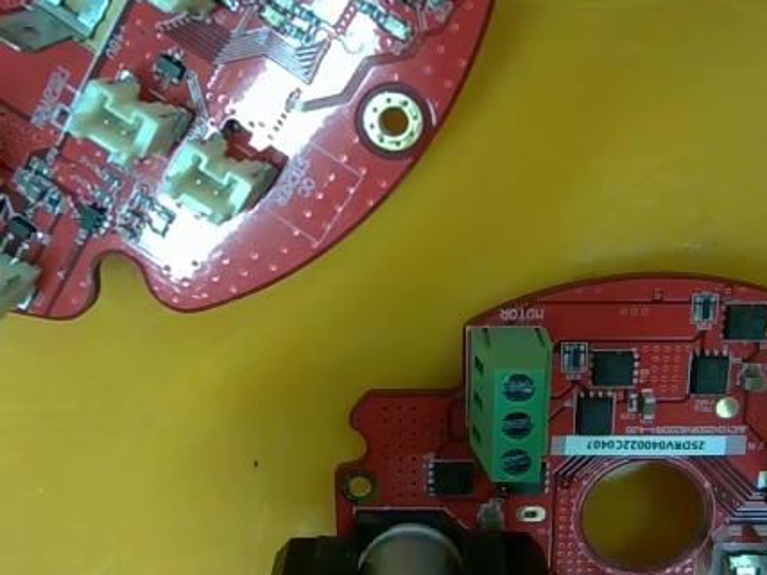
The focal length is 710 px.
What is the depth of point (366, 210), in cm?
7.6
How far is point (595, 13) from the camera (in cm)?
8.6
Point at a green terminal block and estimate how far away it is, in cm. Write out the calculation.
Pixel: (509, 378)
Endpoints: (509, 326), (509, 482)
Span in pixels = 482 - 326 = 156 px
Physical span ~ 2.1 cm
Depth = focal length * physical span / span in pixels = 710 * 2.1 / 156 = 9.6 cm
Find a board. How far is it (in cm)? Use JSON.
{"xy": [339, 17], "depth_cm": 7.1}
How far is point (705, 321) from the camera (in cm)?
9.8
